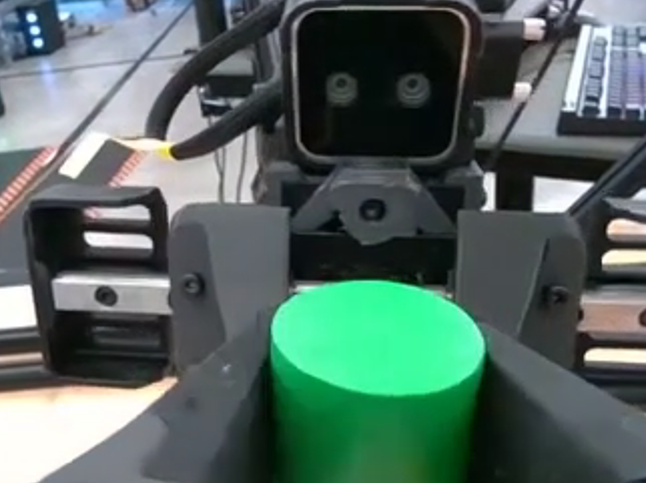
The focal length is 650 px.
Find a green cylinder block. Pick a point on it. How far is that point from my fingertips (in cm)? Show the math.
Where the fingertips would meet: pixel (362, 367), depth ≈ 11.0 cm
Green cylinder block: pixel (374, 343), depth ≈ 8.9 cm
Ahead = object depth - fingertip depth = 8.9 - 11.0 = -2.1 cm
Right of the fingertips ≈ 0.0 cm
Down from the fingertips ≈ -0.7 cm
Straight-line distance = sqrt(ahead^2 + right^2 + down^2) = sqrt((-2.1)^2 + 0.0^2 + (-0.7)^2) = 2.2 cm
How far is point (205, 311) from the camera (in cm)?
16.0
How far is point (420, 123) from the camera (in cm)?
18.2
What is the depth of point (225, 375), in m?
0.085
